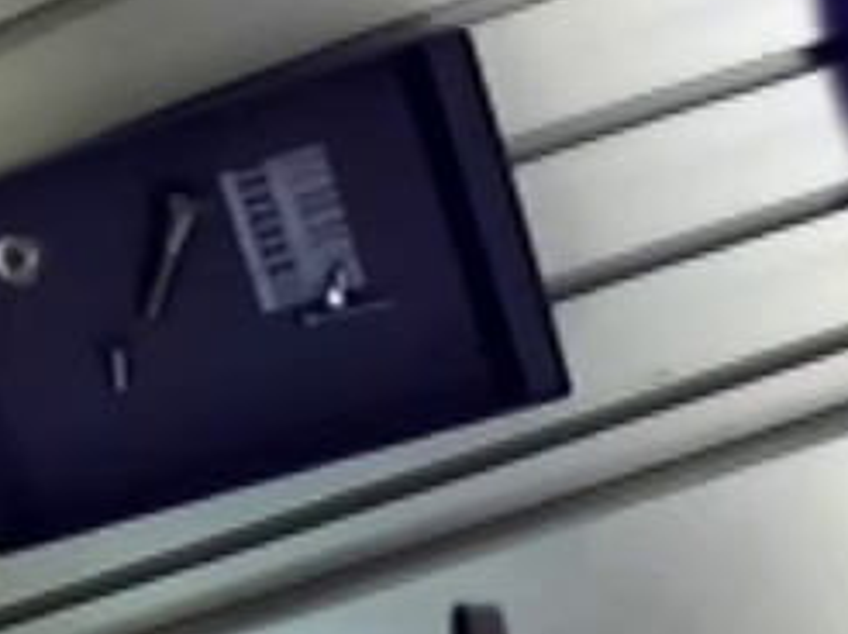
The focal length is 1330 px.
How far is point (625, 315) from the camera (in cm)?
44.9
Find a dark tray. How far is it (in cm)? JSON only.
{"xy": [339, 160], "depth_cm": 42.6}
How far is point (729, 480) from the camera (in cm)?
46.0
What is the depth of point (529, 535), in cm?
46.5
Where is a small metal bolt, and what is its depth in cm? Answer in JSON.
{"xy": [18, 253], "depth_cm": 44.2}
